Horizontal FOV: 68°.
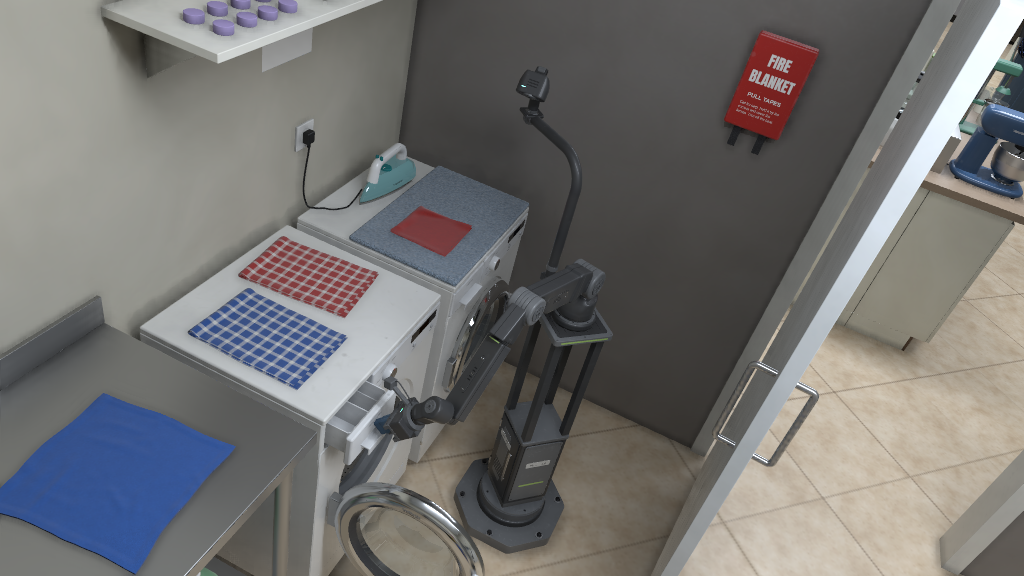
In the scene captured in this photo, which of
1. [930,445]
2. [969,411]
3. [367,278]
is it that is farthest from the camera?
[969,411]

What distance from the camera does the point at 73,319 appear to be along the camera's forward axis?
1731 mm

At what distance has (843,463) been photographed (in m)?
3.303

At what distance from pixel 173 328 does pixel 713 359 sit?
6.264 ft

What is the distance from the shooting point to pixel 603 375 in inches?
124.78

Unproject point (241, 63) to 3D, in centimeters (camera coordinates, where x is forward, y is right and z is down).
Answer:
(192.9, -68.4, -56.8)

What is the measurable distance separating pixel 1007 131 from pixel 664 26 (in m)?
2.169

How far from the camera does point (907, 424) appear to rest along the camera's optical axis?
141.85 inches

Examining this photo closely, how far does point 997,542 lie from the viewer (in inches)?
111.10

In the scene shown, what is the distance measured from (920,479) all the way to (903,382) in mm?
670

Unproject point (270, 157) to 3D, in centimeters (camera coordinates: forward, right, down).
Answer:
(221.9, -70.3, -38.0)

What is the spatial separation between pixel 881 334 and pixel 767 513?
5.232 feet

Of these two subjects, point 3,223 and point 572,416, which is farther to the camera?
point 572,416

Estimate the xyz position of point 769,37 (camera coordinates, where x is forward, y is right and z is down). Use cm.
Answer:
(223.1, 75.4, -73.3)

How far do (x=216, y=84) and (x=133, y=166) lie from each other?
0.979ft

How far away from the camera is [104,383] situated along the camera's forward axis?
5.549 ft

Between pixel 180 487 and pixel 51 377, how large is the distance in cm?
42.8

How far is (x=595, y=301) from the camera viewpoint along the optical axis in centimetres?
215.1

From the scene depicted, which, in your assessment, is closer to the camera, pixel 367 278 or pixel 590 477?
pixel 367 278

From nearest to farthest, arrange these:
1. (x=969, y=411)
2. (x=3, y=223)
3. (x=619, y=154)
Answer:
(x=3, y=223)
(x=619, y=154)
(x=969, y=411)

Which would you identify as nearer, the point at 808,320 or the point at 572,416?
the point at 808,320

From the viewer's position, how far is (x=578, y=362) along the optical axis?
3188mm

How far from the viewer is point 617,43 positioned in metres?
2.456
